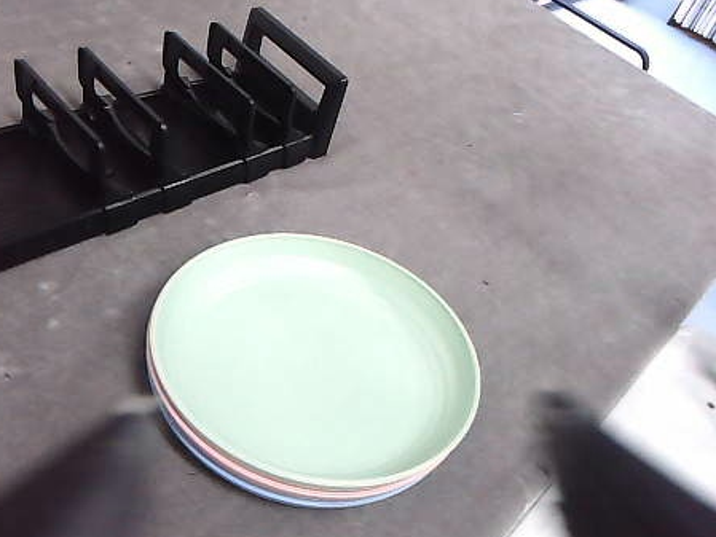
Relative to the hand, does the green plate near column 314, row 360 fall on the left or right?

Going by the photo, left.

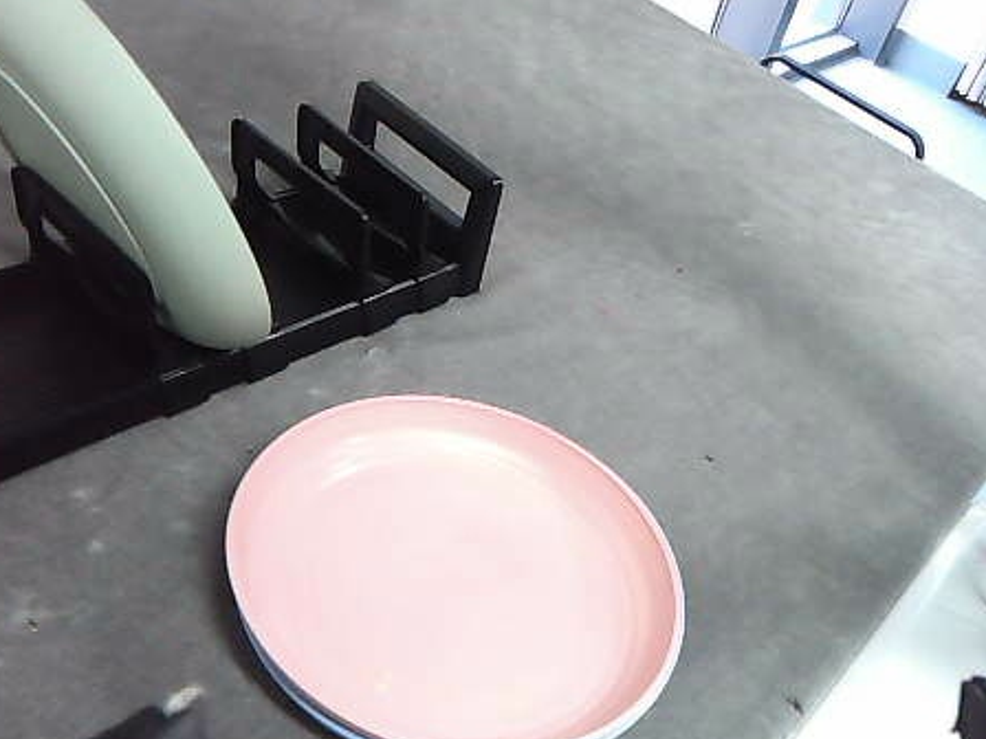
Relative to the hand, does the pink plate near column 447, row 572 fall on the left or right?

Going by the photo, left.

